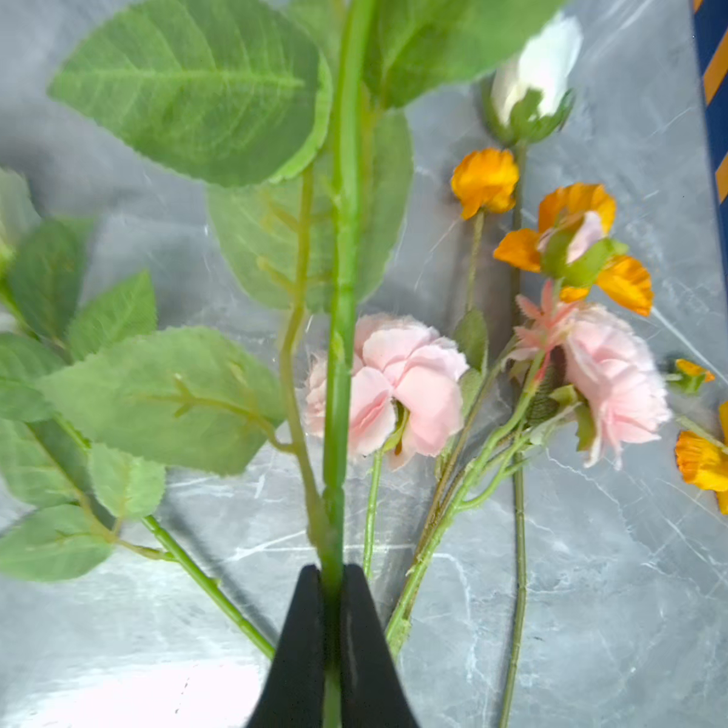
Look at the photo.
Distance from camera: which is greater, the stem seen at (206, 582) or the orange bloom seen at (485, 178)?
A: the stem
B: the orange bloom
B
Can you measure the orange bloom seen at (485, 178) to the stem seen at (206, 582)?
A: 42 inches
B: 4 inches
C: 20 inches
D: 9 inches
D
